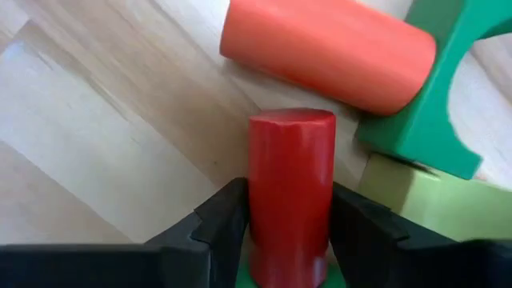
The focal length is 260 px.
- move to the orange cylinder at (x=328, y=51) in tool frame (metres): right: 0.009; up: 0.055; back: 0.017
- the red cylinder at (x=290, y=184) depth (from camera) (metres): 0.081
- horizontal and vertical TCP correction for the green arch at (x=446, y=87) (metres): right: 0.046; up: 0.045
- the pale green block at (x=436, y=203) lateral displacement from the gripper axis (metres): right: 0.049
- wrist frame vert delta from the gripper axis to the red cylinder at (x=290, y=184) (metres): up: 0.016
